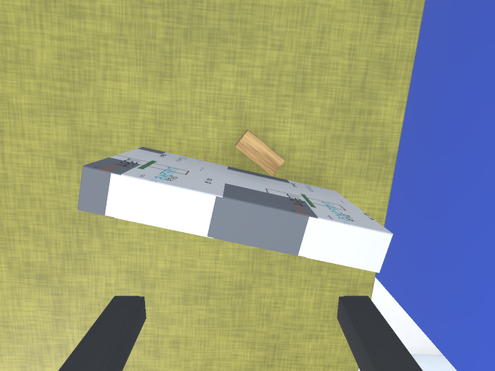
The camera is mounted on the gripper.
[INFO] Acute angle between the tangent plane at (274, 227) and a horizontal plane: 0 deg
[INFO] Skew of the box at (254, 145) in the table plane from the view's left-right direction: 39 deg
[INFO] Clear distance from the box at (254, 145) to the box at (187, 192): 0.004 metres
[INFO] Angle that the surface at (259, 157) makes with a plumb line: 90 deg
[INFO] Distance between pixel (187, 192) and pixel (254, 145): 0.148 metres
